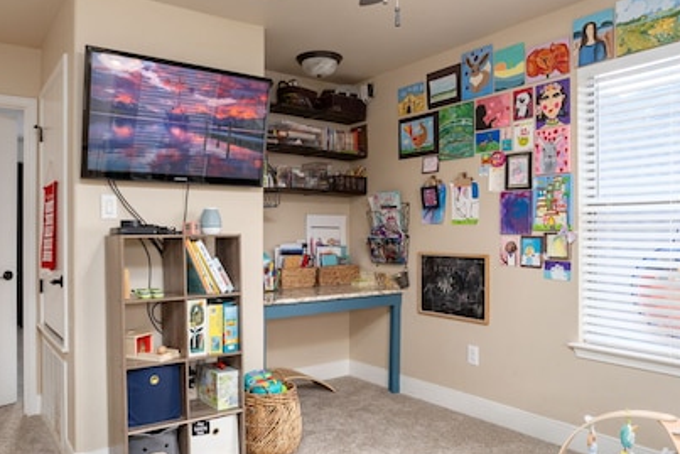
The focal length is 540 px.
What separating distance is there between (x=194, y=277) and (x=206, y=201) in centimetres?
47

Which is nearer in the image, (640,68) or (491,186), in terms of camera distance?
(640,68)

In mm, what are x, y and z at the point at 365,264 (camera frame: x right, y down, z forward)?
(184, 289, 4126)

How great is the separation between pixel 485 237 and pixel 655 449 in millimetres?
1343

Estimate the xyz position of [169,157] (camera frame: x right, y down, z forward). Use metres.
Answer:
(-0.85, -0.34, 2.60)

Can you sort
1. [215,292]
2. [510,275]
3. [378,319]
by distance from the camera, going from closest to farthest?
[215,292] → [510,275] → [378,319]

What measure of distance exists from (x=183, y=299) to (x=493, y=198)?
1.88m

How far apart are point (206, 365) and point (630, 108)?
7.97 feet

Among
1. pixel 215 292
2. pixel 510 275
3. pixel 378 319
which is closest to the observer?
pixel 215 292

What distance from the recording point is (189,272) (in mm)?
2550

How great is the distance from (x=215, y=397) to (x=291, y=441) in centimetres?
47

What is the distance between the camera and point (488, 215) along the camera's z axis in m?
3.25

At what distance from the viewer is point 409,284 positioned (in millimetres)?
3769

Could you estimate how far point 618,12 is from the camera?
2.70 meters

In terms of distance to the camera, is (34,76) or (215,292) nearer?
(215,292)

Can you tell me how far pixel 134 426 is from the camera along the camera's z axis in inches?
88.5

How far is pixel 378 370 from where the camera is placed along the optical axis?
397cm

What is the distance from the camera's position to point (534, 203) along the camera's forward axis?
3.01 meters

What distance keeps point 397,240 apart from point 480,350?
3.07 feet

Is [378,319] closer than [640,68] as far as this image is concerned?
No

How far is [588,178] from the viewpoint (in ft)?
9.29

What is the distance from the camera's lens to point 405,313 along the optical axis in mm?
3788

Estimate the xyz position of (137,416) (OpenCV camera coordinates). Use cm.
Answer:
(-89, 83, 227)
